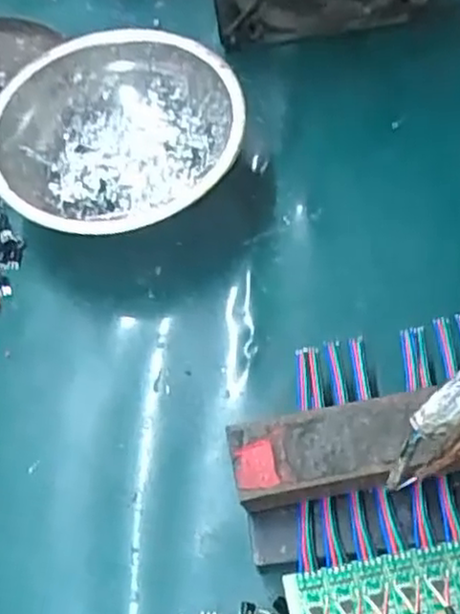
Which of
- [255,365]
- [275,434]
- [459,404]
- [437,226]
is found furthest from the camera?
[437,226]

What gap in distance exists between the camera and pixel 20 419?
32.8cm

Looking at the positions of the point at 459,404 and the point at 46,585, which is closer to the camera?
the point at 459,404

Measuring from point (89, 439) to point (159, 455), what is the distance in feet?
0.112

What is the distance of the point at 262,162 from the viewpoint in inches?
15.60

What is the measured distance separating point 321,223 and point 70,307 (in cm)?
13.5

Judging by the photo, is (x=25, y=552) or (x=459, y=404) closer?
(x=459, y=404)

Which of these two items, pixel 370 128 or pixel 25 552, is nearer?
pixel 25 552

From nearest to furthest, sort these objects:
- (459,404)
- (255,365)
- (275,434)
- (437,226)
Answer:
1. (459,404)
2. (275,434)
3. (255,365)
4. (437,226)

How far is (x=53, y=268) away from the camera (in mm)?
375

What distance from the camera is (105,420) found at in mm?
324

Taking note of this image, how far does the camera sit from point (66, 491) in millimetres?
305

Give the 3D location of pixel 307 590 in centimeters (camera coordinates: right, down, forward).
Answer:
(3.0, 11.1, 25.9)

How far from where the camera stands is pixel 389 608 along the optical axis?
252 mm

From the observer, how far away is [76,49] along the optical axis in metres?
0.396

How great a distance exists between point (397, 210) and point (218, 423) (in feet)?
0.480

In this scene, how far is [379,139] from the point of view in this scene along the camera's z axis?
0.395 metres

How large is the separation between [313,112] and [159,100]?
0.279 feet

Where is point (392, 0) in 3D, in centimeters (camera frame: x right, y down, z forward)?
(9.0, -16.4, 41.7)

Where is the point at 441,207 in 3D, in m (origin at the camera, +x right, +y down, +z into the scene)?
(0.108, -0.048, 0.367)

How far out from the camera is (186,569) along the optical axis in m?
0.284

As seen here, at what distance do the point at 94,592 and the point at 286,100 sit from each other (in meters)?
0.284

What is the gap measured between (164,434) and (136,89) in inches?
7.74
